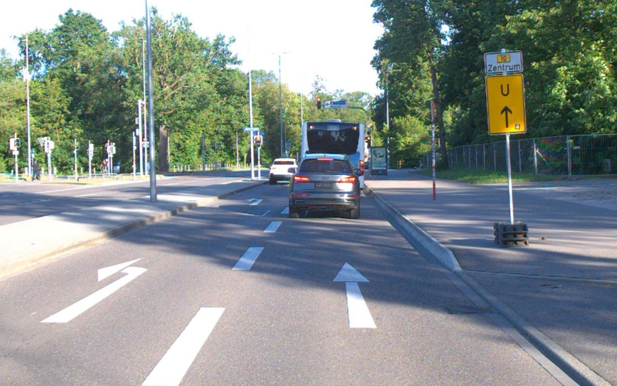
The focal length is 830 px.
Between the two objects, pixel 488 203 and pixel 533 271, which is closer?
pixel 533 271

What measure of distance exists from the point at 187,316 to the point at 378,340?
2057 mm

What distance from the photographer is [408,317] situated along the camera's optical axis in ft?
26.6

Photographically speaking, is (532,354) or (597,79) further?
(597,79)

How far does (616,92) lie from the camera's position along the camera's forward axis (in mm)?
38246

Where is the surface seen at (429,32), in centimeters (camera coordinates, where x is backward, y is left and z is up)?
(-6240, -915, 1165)

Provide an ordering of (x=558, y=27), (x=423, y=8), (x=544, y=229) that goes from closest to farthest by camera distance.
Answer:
(x=544, y=229), (x=558, y=27), (x=423, y=8)

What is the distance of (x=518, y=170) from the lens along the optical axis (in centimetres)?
4475

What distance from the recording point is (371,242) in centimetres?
1569

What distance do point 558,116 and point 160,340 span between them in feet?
122

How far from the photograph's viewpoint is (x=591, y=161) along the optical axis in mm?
39982

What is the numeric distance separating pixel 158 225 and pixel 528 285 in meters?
10.7

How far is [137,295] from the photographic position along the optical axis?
9507 mm

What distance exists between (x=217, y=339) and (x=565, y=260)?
609 centimetres

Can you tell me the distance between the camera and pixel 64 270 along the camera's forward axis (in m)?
11.4

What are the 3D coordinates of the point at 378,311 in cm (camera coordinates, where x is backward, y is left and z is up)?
(-863, -72, -117)

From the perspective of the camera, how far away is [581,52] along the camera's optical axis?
152 feet

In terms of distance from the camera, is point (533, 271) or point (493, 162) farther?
point (493, 162)

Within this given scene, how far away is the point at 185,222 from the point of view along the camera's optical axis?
2009 cm

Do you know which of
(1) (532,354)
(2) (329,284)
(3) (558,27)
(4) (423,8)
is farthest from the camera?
(4) (423,8)

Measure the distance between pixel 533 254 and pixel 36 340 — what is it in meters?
7.52

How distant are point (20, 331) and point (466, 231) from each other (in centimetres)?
963

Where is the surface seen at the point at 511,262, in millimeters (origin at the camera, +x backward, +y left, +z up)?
(-11733, -2894, -946)
